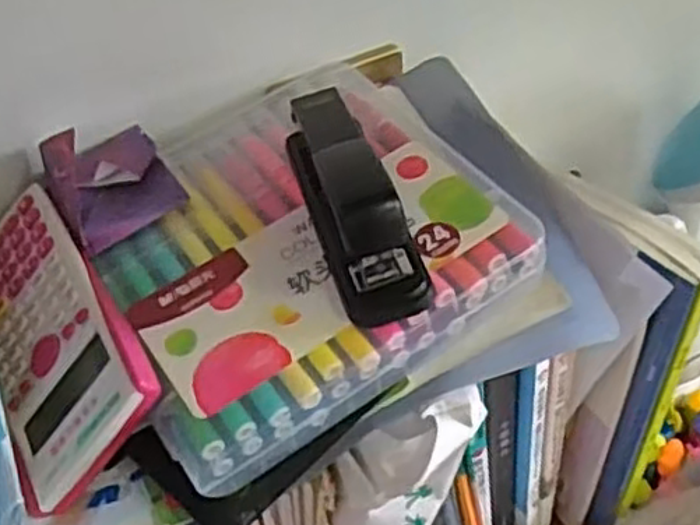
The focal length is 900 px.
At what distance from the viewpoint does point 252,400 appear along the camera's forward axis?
376mm

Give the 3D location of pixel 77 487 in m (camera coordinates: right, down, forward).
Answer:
(-0.115, 0.095, 0.379)

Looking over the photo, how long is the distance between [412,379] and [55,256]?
176 mm

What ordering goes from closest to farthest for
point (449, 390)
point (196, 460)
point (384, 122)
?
1. point (196, 460)
2. point (449, 390)
3. point (384, 122)

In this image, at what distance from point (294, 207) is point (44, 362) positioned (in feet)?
0.446

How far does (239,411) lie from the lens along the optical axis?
374 millimetres

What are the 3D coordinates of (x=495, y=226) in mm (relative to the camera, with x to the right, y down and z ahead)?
(65, -16, 405)

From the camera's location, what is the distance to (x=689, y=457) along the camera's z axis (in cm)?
64.9

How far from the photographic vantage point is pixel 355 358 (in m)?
0.382

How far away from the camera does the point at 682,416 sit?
691mm

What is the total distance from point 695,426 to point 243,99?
41.8cm

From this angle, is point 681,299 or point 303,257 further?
point 681,299

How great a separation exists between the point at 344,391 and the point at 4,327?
6.66 inches

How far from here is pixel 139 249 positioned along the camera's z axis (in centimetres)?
43.8

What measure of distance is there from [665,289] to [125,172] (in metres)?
0.276

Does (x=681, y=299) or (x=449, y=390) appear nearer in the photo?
(x=449, y=390)

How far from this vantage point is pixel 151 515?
0.390m

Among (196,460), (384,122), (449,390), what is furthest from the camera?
(384,122)

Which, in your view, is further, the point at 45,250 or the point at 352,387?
the point at 45,250

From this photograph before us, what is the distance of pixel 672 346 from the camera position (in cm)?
49.6

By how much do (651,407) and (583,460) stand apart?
0.089m

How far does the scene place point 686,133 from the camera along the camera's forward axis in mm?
429

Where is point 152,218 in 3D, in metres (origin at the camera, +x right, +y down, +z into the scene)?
(-0.098, -0.022, 0.447)
